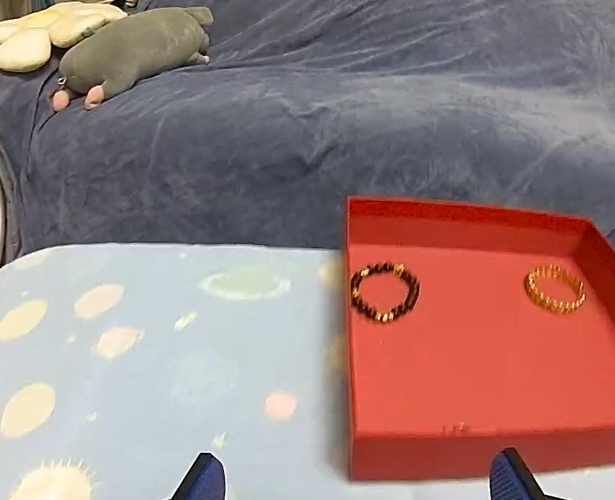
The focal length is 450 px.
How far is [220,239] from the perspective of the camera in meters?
0.911

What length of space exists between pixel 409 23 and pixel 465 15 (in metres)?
0.152

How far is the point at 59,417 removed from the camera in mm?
256

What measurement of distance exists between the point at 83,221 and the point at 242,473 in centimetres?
87.8

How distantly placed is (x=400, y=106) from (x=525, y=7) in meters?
0.600

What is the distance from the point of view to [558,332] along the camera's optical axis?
0.312m

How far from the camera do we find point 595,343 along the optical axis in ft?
0.985

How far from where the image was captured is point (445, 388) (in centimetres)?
27.1

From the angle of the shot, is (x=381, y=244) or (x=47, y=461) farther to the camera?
(x=381, y=244)

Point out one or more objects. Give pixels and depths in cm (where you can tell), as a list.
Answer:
- gold chain-link bracelet [555, 290]
- grey plush toy [140, 51]: 96.2 cm
- pale blue planet-print cloth [154, 366]: 29.4 cm
- blue-grey throw [430, 76]: 99.0 cm

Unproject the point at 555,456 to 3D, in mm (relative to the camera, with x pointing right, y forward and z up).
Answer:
(136, 199, -109)

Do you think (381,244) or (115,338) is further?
(381,244)

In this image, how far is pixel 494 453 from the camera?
195 mm

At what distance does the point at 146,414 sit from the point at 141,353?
0.182ft

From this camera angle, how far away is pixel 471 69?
3.310 feet

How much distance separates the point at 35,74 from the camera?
2.966ft

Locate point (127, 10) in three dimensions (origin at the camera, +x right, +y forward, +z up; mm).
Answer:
(-651, 1356, 883)

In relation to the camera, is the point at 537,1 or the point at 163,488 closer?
the point at 163,488
